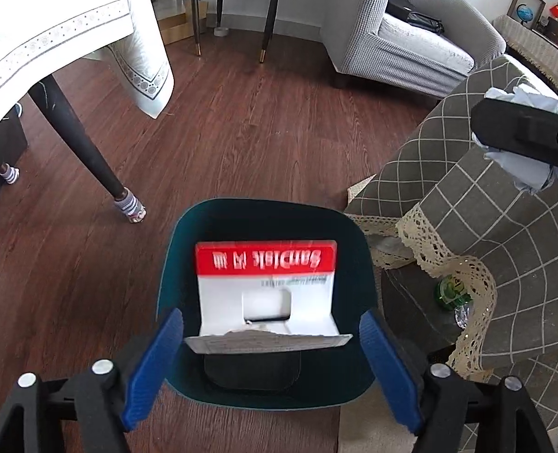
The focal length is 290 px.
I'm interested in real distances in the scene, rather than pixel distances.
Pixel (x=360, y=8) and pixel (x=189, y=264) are 96 centimeters apart.
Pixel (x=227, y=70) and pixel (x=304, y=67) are 35 centimeters apart.
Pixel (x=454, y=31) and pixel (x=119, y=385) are 152 centimeters apart.
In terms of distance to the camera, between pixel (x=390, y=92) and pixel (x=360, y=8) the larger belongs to pixel (x=390, y=92).
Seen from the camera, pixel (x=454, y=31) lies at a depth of 88 centimeters.
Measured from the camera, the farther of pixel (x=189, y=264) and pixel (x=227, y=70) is pixel (x=227, y=70).
